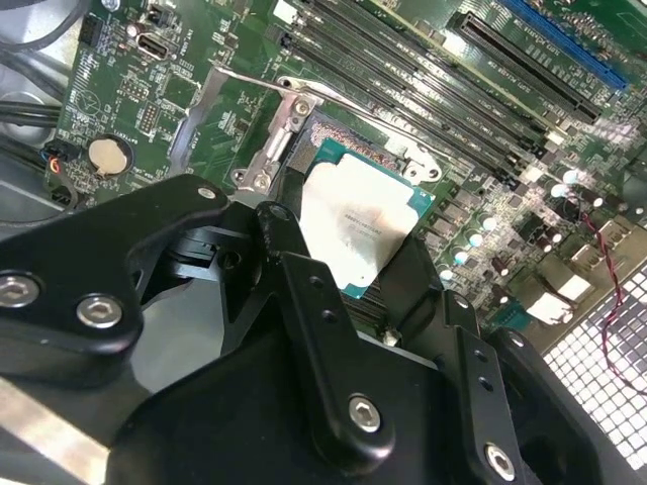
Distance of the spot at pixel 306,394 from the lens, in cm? 6.6 cm.
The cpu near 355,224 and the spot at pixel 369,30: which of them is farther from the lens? The spot at pixel 369,30.
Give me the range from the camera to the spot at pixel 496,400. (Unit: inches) 3.2 in.
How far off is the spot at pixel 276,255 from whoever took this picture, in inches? 3.6 in.
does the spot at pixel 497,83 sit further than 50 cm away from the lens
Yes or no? No.
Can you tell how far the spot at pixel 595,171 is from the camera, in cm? 22.9 cm.
